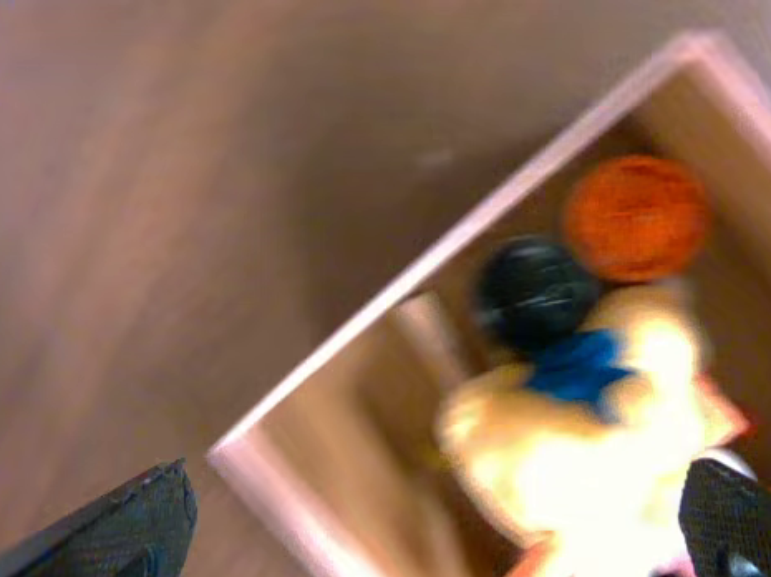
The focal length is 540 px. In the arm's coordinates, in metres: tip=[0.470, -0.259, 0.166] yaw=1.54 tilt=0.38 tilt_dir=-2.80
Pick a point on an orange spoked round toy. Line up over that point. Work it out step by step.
Orange spoked round toy: at (635, 213)
Going straight down, the gripper lands at: (487, 339)
Error right in the image: about 0.062 m
Error up in the image: about 0.057 m
Image right, in the arm's axes = (cos(yaw), sin(yaw)) = (cos(1.54), sin(1.54)) = (0.031, 1.000)
Image up, in the arm's axes = (-sin(yaw), cos(yaw)) = (-1.000, 0.031)
Move = error right * image right + error up * image up = 0.062 * (0.031, 1.000) + 0.057 * (-1.000, 0.031) = (-0.055, 0.064) m
Goal = tip + move = (0.470, -0.259) + (-0.055, 0.064) = (0.415, -0.195) m
Length of the move = sqrt((-0.055)^2 + 0.064^2) = 0.084 m
Already lined up (within 0.02 m)? 0.084 >= 0.02, so no
